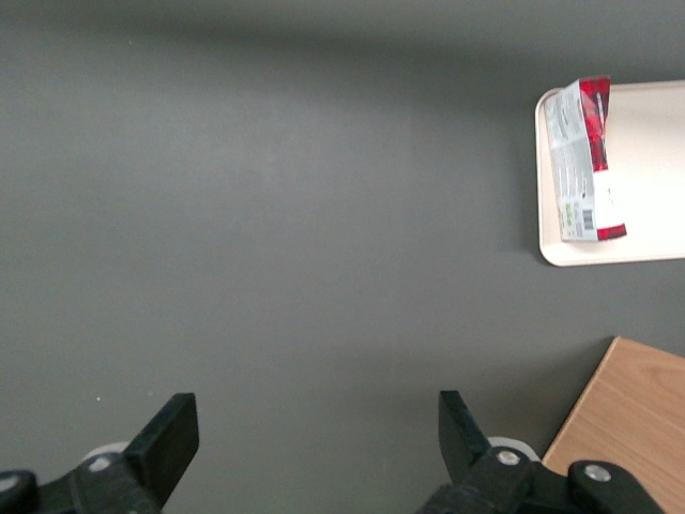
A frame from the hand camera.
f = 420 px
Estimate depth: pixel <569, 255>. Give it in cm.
64.6cm
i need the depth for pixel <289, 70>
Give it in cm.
61.9cm
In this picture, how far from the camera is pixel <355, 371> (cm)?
65.9cm
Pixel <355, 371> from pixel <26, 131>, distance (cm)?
62.1cm
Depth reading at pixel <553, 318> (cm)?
65.6cm
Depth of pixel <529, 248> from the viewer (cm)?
64.6cm
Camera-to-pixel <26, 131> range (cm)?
62.2cm
